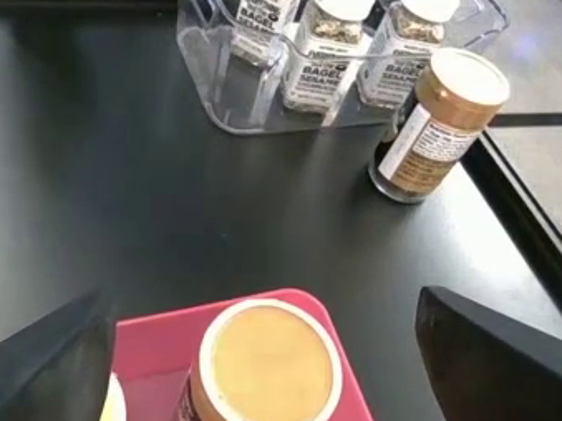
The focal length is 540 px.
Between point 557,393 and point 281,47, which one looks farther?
point 281,47

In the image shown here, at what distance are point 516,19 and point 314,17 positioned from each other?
2.646m

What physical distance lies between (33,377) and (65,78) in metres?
0.419

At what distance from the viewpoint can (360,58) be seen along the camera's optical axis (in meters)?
0.431

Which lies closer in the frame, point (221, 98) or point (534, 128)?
point (221, 98)

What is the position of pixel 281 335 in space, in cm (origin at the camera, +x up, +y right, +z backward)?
(-5.1, -0.1, -22.2)

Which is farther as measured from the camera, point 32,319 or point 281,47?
point 281,47

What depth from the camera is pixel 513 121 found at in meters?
2.157

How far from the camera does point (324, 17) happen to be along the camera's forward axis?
0.417 metres

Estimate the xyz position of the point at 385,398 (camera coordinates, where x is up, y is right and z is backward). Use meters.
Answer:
(-0.118, 0.064, -0.343)

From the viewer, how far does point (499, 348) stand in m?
0.084

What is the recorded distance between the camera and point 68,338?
77 mm

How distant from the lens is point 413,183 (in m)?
0.436

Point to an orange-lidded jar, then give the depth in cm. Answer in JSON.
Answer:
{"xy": [262, 393], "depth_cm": 20.5}

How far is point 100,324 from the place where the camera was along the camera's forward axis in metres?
0.090

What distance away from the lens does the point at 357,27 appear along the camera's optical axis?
1.392ft

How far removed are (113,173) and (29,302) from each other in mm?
117

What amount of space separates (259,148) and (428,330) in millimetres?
355
